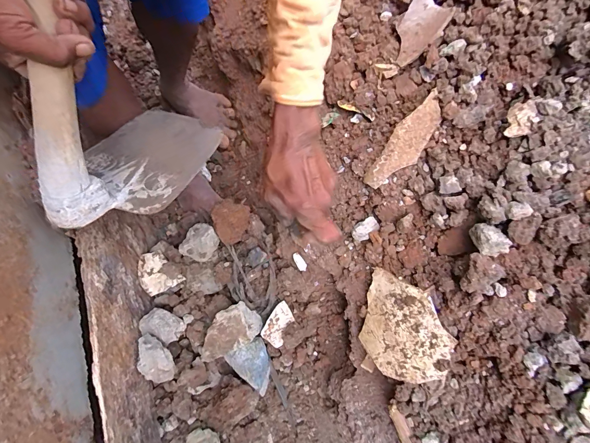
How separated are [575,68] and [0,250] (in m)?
0.660

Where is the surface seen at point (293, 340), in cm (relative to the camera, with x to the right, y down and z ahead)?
(-0.3, 20.8, 58.1)

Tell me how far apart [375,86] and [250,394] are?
1.744 ft

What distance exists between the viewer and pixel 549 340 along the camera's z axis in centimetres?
34.0

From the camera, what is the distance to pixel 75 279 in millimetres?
488

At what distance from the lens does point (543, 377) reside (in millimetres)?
339

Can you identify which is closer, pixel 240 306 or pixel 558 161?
pixel 558 161

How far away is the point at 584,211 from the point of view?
0.361 metres

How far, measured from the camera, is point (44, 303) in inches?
16.33

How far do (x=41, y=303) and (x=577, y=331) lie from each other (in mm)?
604

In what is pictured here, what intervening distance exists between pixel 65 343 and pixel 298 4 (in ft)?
1.571

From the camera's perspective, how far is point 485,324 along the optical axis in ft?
1.236

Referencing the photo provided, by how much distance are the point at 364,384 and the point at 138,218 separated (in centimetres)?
53.7

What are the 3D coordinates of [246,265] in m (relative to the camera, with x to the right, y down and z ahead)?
(-0.091, 0.083, 0.624)

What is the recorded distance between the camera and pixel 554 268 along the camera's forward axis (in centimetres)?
36.9

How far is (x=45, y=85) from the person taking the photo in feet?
0.995

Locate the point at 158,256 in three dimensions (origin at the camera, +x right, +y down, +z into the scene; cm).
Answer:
(-26.2, 6.6, 63.7)

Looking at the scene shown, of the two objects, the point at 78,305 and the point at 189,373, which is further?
the point at 189,373

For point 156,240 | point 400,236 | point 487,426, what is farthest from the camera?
point 156,240

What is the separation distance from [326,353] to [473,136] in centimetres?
41.7

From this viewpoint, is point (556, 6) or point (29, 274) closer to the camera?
point (556, 6)

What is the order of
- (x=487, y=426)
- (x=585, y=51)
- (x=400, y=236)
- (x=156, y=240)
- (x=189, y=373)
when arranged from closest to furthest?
(x=585, y=51)
(x=487, y=426)
(x=400, y=236)
(x=189, y=373)
(x=156, y=240)

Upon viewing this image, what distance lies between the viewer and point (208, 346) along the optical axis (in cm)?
57.8
